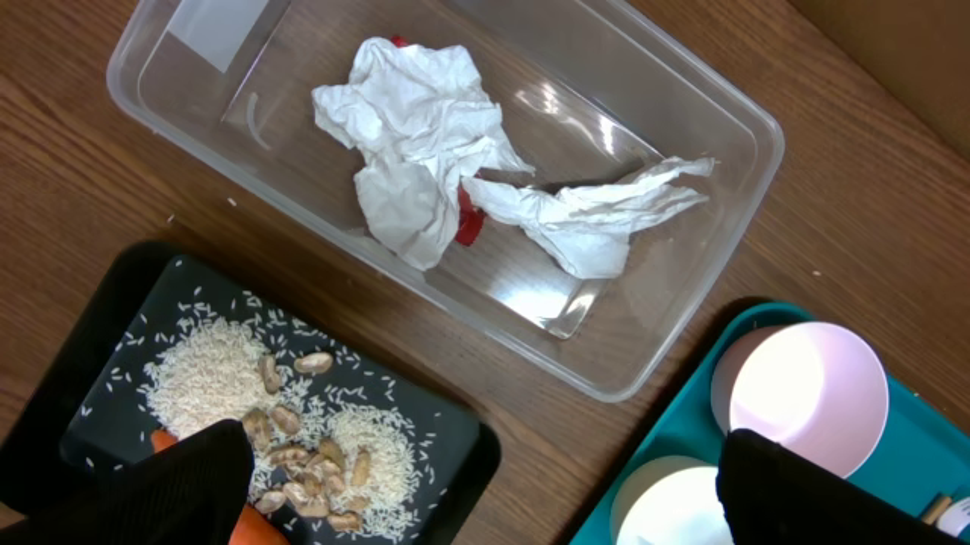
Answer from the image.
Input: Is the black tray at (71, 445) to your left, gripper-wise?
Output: yes
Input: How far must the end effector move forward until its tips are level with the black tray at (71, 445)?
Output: 17.4 cm
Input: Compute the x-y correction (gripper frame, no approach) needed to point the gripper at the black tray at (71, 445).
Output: left: 28.1 cm; down: 17.8 cm
